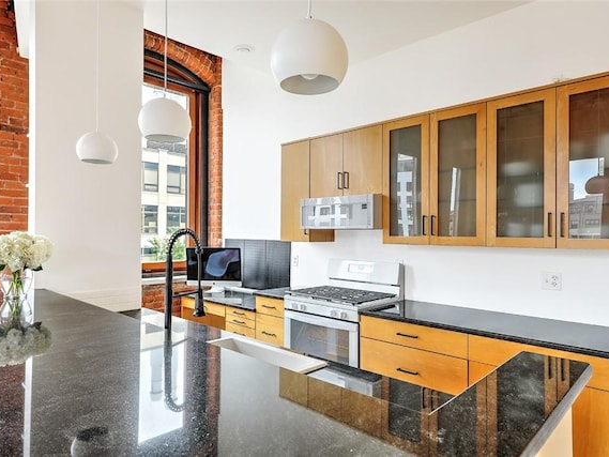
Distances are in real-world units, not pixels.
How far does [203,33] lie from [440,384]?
9.60 ft

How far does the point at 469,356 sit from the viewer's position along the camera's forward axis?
240 centimetres

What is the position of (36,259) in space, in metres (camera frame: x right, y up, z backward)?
(-1.35, -0.16, -2.16)

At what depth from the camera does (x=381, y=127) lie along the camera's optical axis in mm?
3237

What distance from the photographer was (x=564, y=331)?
236 cm

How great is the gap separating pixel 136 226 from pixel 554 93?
2.72 m

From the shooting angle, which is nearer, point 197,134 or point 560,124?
point 560,124

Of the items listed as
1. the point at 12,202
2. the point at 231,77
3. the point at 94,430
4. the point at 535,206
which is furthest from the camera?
the point at 231,77

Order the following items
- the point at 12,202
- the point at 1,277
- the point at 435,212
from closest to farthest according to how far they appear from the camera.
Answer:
the point at 1,277
the point at 435,212
the point at 12,202

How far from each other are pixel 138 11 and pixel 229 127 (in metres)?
1.89

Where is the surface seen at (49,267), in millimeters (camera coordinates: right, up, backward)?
(-1564, -237, -2631)

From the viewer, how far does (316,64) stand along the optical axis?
125 cm

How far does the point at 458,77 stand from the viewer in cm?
314

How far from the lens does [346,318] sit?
2.97 meters

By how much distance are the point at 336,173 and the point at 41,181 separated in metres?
2.07

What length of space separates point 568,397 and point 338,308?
201 cm

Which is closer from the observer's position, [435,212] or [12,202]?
[435,212]

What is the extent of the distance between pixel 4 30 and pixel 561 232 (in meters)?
4.31

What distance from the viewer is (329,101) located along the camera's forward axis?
3.92 m

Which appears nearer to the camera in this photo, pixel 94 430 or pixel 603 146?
pixel 94 430

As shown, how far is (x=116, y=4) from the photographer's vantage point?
113 inches

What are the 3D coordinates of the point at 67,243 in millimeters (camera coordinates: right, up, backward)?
(-1479, -94, -2681)

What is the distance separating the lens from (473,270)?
3.03 m
